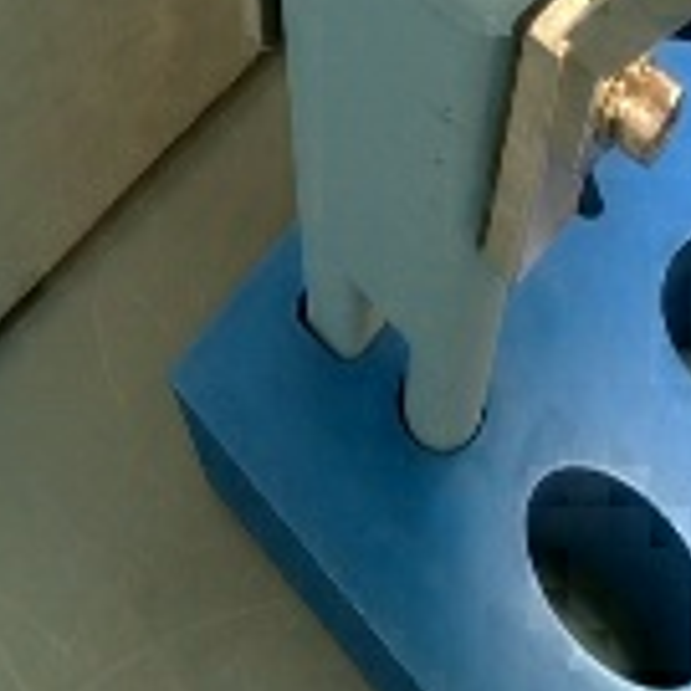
Is the distance from the camera to the point at <284, 427> greater than the distance to the point at <176, 662>? Reply YES or NO.

NO.

Please report the distance between the lens and the point at <278, 28>. Give it in centimeters. Round it. Reply in plain English.

It's roughly 15 cm from the lens.

Tell me how far into the scene the point at <611, 171> sits, measured from the camera. Give it in centimeters. Round it. Reply in plain English.

Estimated at 23 cm.

